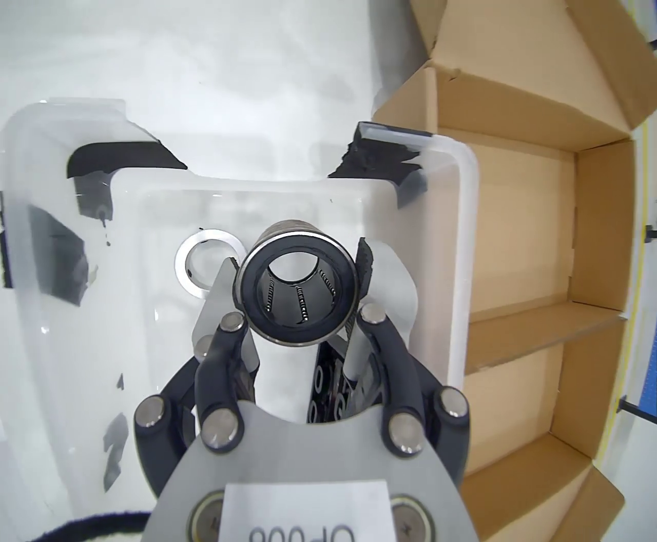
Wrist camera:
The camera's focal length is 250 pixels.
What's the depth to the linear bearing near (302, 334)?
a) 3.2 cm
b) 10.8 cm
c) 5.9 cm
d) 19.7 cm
b
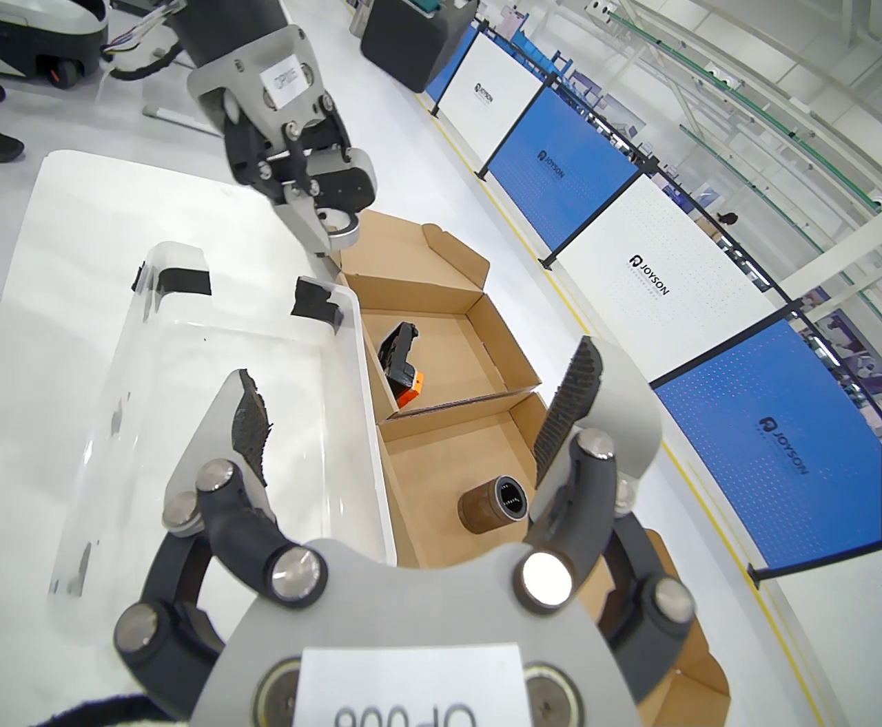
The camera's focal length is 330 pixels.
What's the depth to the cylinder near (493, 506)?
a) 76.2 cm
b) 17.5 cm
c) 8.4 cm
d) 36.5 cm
d
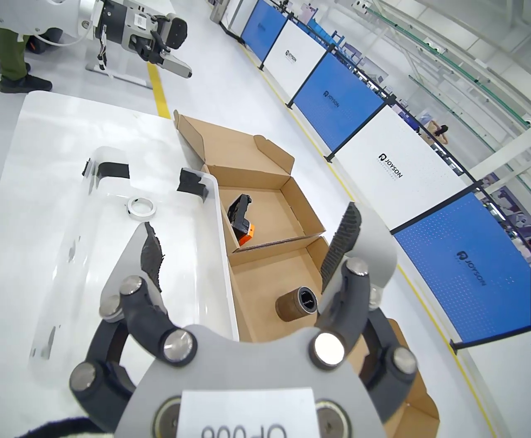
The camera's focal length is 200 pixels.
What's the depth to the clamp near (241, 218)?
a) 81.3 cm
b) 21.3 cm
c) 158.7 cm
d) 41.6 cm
d
